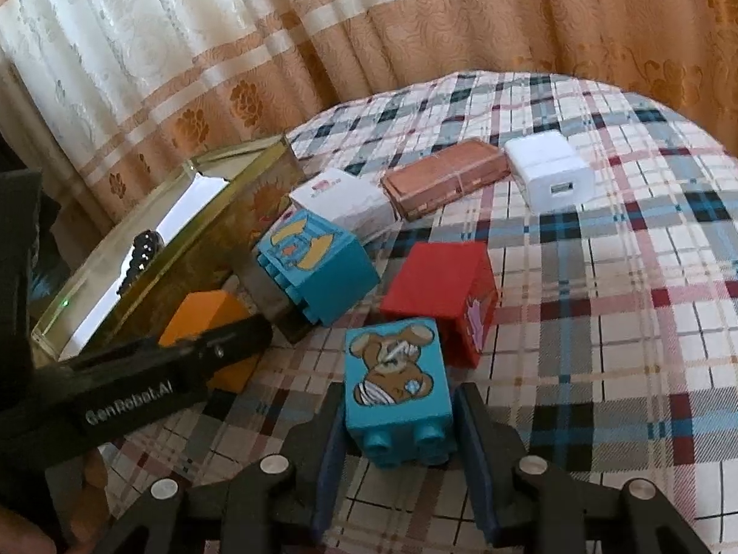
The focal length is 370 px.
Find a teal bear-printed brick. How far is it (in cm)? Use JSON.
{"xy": [396, 389], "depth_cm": 10.7}
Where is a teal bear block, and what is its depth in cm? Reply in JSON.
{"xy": [316, 260], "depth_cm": 17.3}
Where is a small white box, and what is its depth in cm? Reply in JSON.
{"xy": [552, 175], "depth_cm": 17.0}
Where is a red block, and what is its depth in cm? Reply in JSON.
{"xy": [444, 282], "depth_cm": 13.4}
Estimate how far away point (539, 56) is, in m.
0.39
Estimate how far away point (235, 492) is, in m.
0.07
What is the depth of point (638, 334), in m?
0.12
